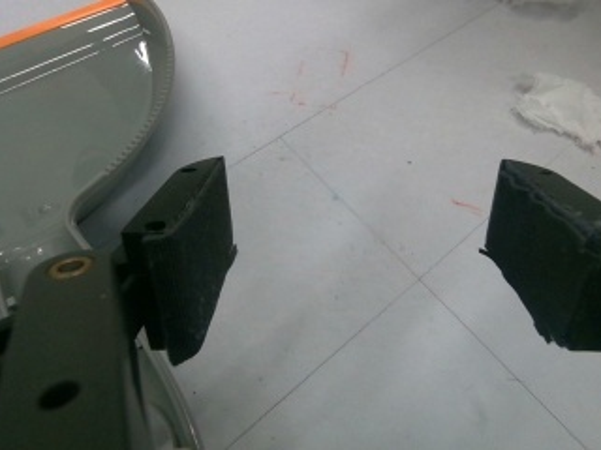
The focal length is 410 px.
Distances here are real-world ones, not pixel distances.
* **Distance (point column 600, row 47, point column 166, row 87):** 236 millimetres
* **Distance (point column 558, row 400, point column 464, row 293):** 49 millimetres
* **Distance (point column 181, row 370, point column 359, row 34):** 195 millimetres
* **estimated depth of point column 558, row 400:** 137 millimetres
